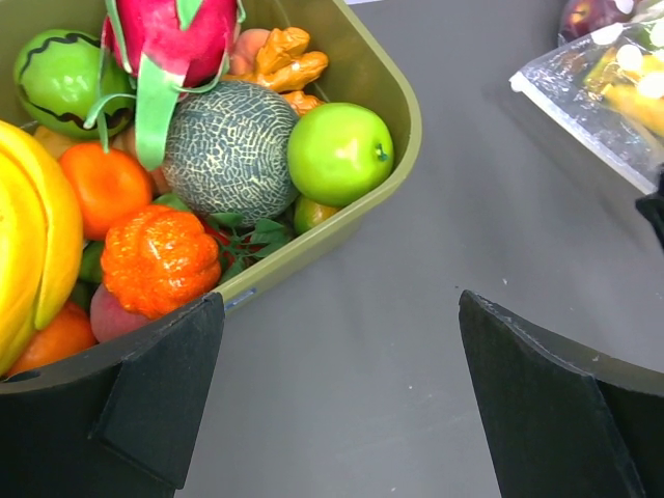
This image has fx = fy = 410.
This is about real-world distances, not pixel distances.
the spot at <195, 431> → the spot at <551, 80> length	50.7cm
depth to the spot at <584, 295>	44.6cm
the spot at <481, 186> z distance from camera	47.3cm
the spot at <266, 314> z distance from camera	40.9cm
